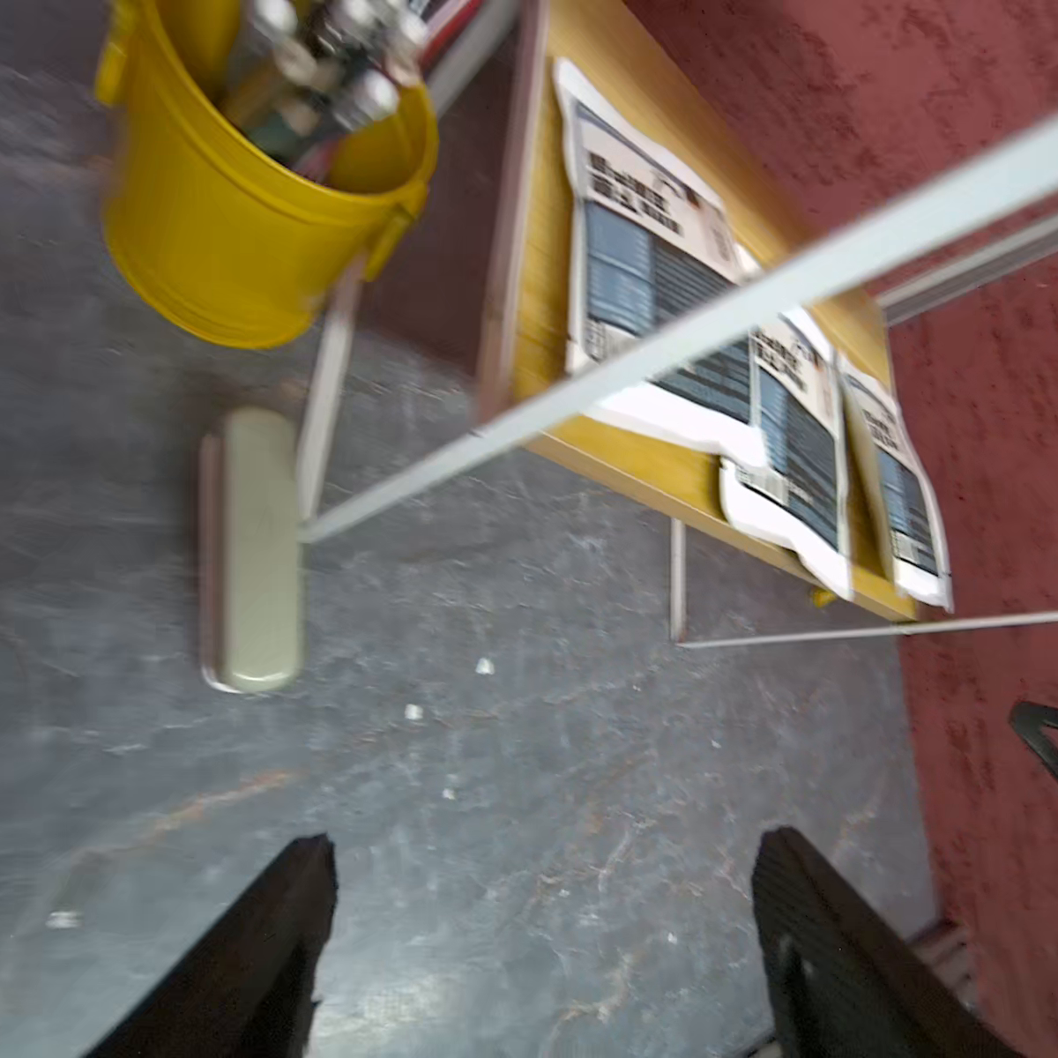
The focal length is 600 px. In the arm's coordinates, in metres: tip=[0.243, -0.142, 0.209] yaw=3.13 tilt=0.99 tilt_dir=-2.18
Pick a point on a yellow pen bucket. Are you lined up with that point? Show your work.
Yellow pen bucket: pixel (229, 236)
Spot straight below the gripper: (224, 778)
Gap right in the picture ≈ -0.040 m
Gap up in the picture ≈ 0.176 m
Picture right, in the arm's axes = (cos(yaw), sin(yaw)) = (cos(3.13), sin(3.13)) = (-1.000, 0.012)
Picture up, in the arm's axes = (-sin(yaw), cos(yaw)) = (-0.012, -1.000)
Move = gap right · picture right + gap up · picture up = -0.040 · (-1.000, 0.012) + 0.176 · (-0.012, -1.000) = (0.038, -0.176) m
New position = tip + move = (0.243, -0.142) + (0.038, -0.176) = (0.281, -0.318) m
Distance to move = √(0.038² + (-0.176)²) = 0.180 m
Lined up (within 0.02 m)? 0.180 ≥ 0.02, so no
